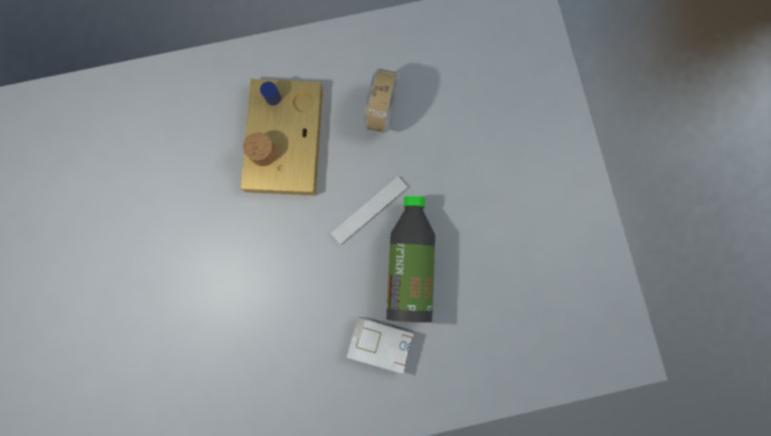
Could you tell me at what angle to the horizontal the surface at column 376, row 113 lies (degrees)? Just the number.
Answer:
46
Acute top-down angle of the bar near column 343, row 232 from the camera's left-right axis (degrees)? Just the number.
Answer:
41
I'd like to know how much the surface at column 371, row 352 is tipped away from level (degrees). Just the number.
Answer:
0
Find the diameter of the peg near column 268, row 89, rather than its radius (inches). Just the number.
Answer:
1
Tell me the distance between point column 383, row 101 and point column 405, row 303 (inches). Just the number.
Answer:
11
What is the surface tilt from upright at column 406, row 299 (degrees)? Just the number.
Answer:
79
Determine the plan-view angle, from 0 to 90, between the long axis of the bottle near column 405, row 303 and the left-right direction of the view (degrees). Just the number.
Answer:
87
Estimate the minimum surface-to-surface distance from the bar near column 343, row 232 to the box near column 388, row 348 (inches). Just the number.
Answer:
4
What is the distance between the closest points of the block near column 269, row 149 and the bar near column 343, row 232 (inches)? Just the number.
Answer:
2
